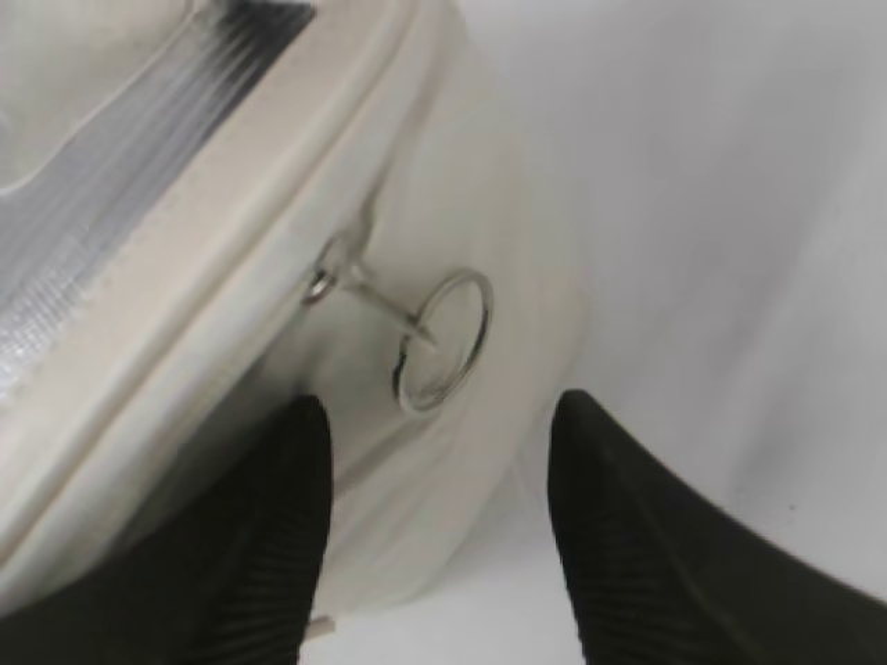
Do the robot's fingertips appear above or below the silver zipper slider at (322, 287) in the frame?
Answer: below
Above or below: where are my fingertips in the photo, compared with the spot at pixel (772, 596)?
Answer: above
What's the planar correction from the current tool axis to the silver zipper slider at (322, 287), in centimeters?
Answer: left: 2cm and up: 3cm
